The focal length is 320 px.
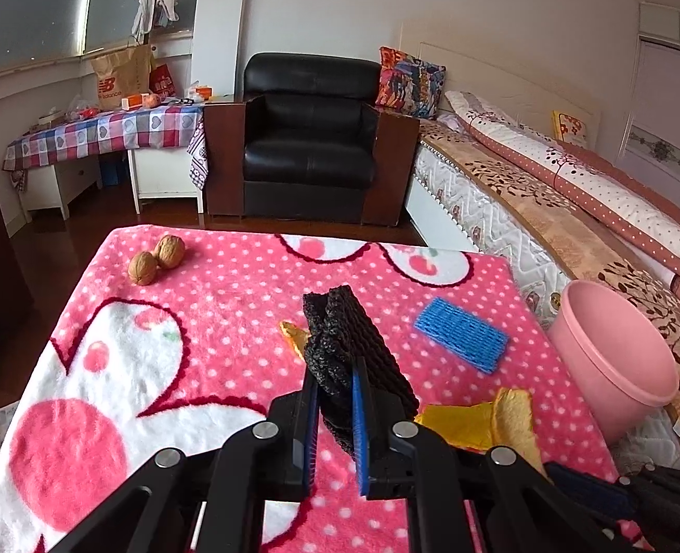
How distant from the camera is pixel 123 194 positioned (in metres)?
1.552

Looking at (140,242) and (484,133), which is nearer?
(140,242)

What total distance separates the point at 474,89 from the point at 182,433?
84.53 inches

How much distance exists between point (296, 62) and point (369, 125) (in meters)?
0.616

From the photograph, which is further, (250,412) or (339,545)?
(250,412)

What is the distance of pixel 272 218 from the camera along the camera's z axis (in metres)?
1.424

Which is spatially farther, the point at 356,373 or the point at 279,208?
the point at 279,208

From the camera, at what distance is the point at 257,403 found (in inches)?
8.34

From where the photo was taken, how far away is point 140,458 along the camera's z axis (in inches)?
6.13

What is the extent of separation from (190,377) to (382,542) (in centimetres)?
18.0

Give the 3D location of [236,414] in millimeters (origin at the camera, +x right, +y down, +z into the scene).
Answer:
(-72, 96, 202)

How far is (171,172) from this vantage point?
1289mm

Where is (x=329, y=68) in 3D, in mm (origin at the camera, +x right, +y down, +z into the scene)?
(-54, -1148, 1500)

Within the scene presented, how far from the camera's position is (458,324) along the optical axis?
293 mm

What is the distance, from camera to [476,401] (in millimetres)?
237

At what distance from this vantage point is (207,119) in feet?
3.698

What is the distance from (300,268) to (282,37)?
1836mm

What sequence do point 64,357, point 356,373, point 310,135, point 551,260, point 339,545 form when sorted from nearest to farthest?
point 356,373 → point 339,545 → point 64,357 → point 551,260 → point 310,135

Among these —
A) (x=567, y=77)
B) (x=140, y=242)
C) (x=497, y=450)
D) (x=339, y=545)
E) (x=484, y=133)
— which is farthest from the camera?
(x=567, y=77)

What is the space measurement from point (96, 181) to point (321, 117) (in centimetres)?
149.0

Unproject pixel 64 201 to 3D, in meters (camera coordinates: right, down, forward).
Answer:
(-1.528, -0.437, 1.254)

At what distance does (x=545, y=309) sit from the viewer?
60.2 centimetres

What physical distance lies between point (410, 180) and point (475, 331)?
1.250 m
